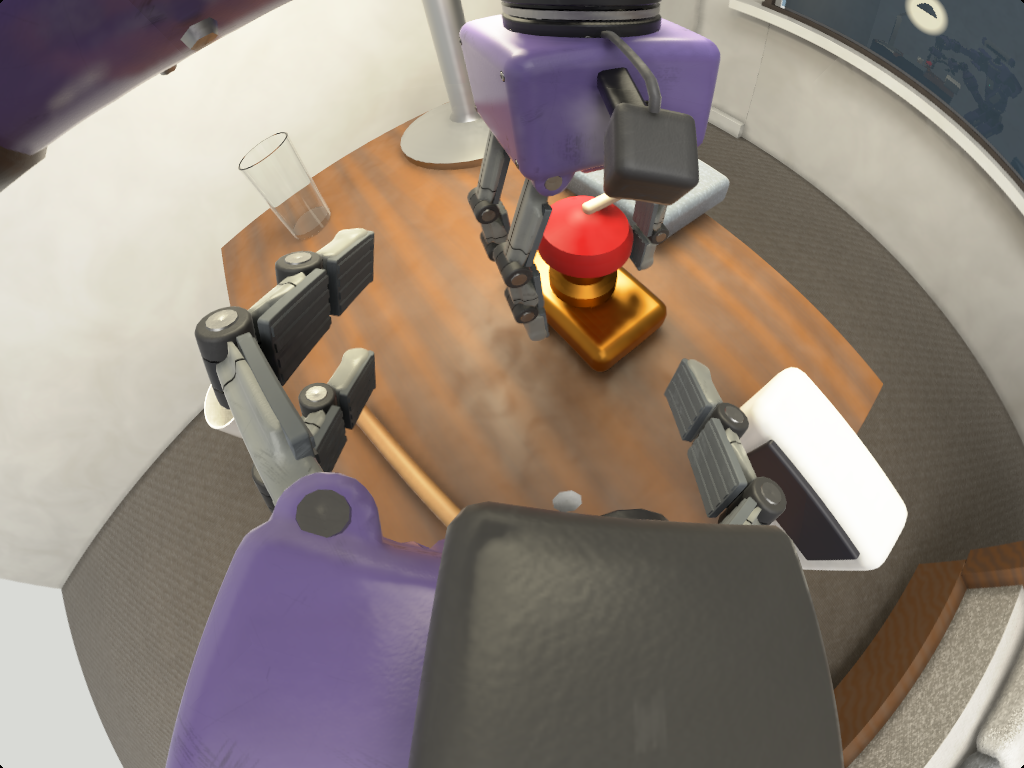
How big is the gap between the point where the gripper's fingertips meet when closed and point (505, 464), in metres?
0.146

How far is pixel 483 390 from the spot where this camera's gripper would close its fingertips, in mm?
154

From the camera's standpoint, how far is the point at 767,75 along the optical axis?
1.152 m

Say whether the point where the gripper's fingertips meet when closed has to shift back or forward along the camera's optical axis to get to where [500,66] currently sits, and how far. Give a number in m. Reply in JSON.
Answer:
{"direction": "back", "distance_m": 0.057}

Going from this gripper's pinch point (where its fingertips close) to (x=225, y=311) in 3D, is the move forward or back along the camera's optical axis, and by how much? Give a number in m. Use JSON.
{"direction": "back", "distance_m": 0.082}

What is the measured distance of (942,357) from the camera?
0.939 meters

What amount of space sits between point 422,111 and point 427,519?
1.292 meters

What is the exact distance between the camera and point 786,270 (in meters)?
1.198

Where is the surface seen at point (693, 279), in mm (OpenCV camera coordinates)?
(168, -97, 321)

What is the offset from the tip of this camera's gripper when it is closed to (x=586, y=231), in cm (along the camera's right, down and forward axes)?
(4.1, -8.2, 7.6)

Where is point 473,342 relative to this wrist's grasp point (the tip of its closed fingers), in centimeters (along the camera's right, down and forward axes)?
(-3.9, -1.9, 16.9)

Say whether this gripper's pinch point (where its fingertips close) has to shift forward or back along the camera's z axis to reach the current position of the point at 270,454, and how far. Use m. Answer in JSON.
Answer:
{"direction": "back", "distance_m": 0.099}

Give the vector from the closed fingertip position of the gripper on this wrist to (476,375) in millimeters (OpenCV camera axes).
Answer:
(-36, 9, 156)

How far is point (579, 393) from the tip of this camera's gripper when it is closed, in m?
0.148

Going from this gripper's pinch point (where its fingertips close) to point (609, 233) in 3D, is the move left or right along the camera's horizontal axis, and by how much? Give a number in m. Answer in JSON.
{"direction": "right", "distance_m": 0.056}

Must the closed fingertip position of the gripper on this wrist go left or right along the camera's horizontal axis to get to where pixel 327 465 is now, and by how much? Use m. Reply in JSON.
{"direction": "left", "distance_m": 0.073}

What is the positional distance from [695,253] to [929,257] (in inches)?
77.09

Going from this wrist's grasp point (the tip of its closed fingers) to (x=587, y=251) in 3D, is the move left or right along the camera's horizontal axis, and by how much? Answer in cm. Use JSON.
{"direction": "right", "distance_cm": 4.0}

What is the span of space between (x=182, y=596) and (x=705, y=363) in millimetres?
1863

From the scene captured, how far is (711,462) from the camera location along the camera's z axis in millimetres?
117
